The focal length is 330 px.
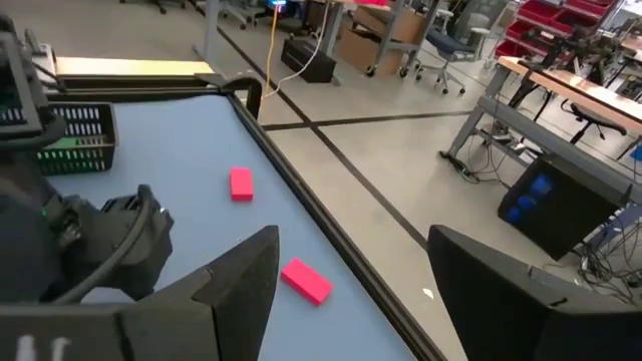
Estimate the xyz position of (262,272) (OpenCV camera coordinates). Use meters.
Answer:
(-0.015, 0.023, 0.084)

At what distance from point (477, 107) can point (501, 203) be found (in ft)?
2.366

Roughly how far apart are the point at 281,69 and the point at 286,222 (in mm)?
2742

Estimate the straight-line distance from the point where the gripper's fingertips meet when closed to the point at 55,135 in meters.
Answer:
0.192

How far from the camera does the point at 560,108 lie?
2.893 metres

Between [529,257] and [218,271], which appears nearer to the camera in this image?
[218,271]

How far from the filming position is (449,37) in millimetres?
3677

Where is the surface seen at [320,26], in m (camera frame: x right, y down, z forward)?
(-0.017, -1.779, 3.695)

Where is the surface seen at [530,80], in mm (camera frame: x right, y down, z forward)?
(1432, -699, 2213)

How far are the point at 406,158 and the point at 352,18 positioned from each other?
6.790 feet

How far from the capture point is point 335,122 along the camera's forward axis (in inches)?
98.31

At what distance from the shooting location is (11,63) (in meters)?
0.170

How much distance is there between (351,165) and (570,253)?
1512 millimetres

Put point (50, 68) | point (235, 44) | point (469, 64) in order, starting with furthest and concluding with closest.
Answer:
point (469, 64)
point (235, 44)
point (50, 68)

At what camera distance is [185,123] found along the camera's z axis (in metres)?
0.562

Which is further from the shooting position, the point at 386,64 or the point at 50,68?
the point at 386,64

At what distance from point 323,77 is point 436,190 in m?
1.529

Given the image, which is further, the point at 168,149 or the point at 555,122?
the point at 555,122

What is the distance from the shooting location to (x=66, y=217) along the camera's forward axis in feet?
0.683

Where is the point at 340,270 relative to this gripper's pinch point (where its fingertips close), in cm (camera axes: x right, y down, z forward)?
(1.4, 9.6, 31.4)

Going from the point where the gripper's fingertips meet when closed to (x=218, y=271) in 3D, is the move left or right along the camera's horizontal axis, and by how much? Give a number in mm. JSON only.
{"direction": "left", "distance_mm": 33}

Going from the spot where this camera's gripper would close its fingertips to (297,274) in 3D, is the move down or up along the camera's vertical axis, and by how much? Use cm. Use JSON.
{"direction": "down", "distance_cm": 9.0}

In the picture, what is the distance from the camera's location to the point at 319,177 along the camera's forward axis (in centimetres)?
192.2

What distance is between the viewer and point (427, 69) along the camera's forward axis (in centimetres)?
420.8

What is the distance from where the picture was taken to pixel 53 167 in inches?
15.65

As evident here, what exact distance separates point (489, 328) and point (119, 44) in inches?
118.93

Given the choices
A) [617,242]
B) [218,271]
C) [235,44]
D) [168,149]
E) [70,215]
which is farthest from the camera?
[235,44]
